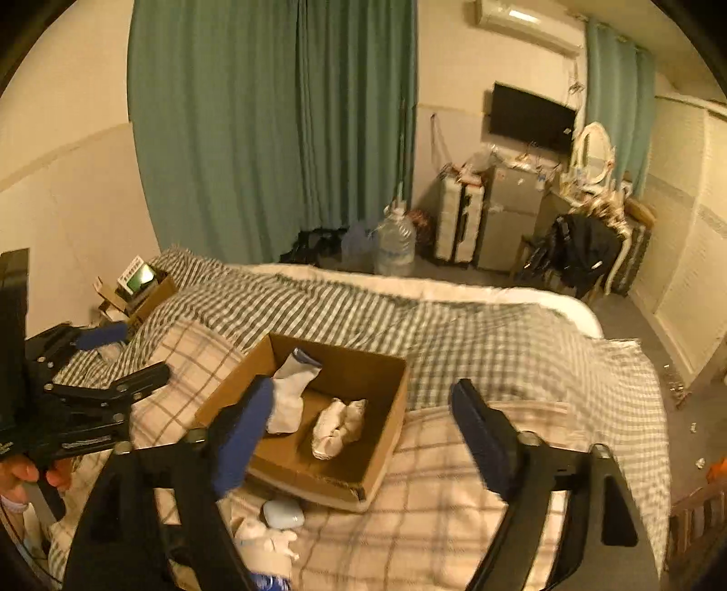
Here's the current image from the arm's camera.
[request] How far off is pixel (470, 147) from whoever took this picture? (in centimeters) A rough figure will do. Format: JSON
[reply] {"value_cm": 179}
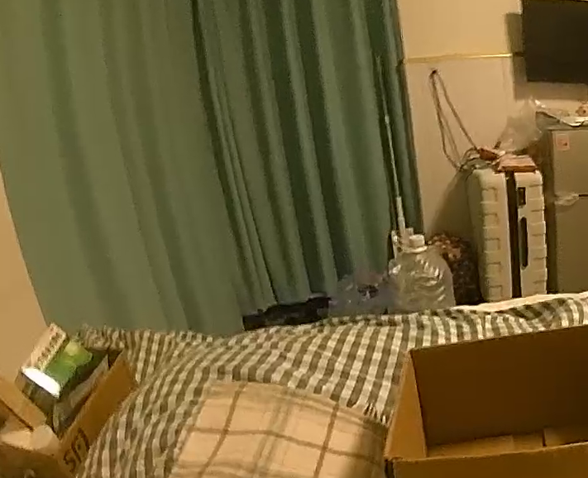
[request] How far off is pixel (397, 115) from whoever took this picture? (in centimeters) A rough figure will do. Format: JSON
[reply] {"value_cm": 234}
